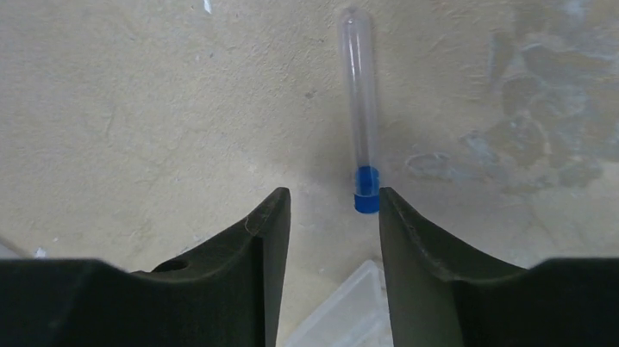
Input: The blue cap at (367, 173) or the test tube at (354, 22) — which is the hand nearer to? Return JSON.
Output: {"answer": "blue cap"}
